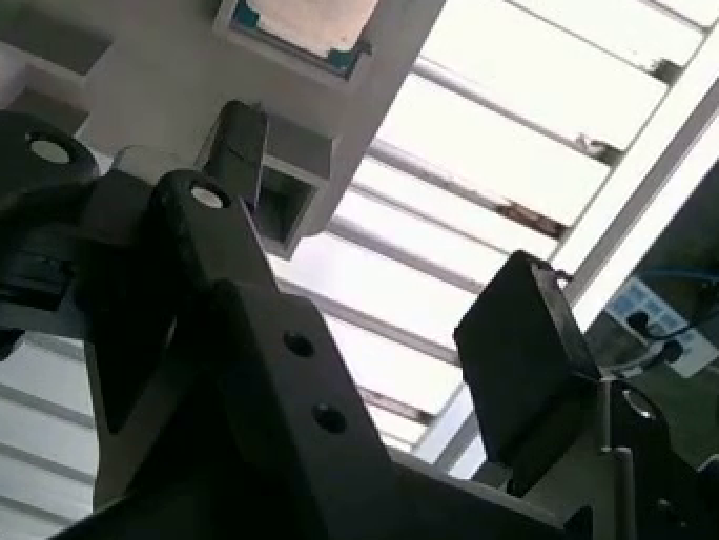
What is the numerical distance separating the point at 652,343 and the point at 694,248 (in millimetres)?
170

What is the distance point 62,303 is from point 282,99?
9.22 inches

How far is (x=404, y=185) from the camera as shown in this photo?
0.354 m

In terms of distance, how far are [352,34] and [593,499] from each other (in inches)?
9.09

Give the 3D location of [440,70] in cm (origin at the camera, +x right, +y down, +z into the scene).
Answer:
(3.2, -7.9, 32.7)

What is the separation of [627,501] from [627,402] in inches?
1.14

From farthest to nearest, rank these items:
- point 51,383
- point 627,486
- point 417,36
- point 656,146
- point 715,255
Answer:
point 715,255, point 51,383, point 656,146, point 417,36, point 627,486

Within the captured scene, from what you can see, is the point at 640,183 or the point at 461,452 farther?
the point at 461,452

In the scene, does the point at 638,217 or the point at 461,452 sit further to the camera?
the point at 461,452

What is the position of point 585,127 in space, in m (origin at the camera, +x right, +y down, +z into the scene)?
(0.092, -0.058, 0.341)

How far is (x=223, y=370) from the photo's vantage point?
0.280 ft

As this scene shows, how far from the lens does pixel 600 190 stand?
35.7 centimetres

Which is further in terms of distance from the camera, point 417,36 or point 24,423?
point 24,423

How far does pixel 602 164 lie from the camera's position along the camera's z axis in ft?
1.149

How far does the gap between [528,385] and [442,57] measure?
217 millimetres

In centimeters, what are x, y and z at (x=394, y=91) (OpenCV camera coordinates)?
(1.3, -7.0, 32.5)

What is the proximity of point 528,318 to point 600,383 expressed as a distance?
0.020 metres

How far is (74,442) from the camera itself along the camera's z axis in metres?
0.429

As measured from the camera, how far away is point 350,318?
390mm

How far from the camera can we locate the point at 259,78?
0.321 m

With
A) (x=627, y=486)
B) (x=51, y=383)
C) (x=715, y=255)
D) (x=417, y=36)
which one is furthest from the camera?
(x=715, y=255)

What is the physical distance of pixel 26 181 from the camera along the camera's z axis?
9.4 centimetres

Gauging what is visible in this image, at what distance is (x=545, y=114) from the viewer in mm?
338
